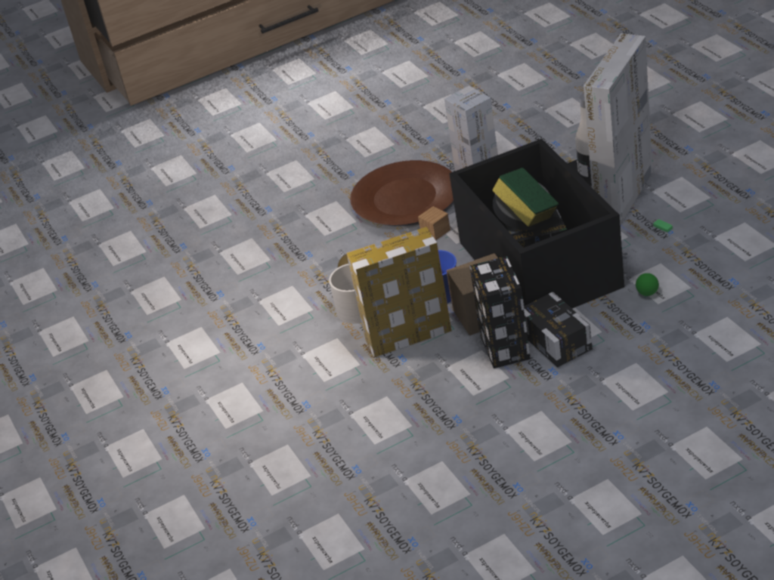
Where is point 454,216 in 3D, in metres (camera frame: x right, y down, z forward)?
(0.138, -0.150, 3.054)

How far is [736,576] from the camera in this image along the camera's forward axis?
2245mm

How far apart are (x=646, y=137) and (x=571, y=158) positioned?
20.7 centimetres

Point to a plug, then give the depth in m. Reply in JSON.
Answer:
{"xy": [661, 225], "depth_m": 2.912}

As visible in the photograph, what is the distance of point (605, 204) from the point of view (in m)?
2.724

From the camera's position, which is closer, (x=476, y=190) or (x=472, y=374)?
(x=472, y=374)

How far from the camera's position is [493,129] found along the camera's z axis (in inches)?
120.32

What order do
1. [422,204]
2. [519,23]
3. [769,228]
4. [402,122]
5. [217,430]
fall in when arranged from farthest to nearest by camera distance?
[519,23], [402,122], [422,204], [769,228], [217,430]

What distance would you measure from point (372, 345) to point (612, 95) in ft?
2.096

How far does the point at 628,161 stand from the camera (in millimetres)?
2918

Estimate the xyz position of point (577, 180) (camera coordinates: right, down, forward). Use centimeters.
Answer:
(35.4, -20.3, 279.4)

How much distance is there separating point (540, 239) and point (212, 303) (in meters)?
0.654

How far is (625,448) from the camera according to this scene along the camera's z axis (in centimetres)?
248.3

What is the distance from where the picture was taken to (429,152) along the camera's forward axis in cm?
324.8

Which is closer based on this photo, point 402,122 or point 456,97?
point 456,97

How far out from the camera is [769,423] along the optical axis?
2.476 metres

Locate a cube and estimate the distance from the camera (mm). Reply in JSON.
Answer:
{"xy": [435, 222], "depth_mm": 2977}

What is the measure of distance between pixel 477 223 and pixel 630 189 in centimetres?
34.4

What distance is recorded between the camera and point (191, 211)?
3.213 m
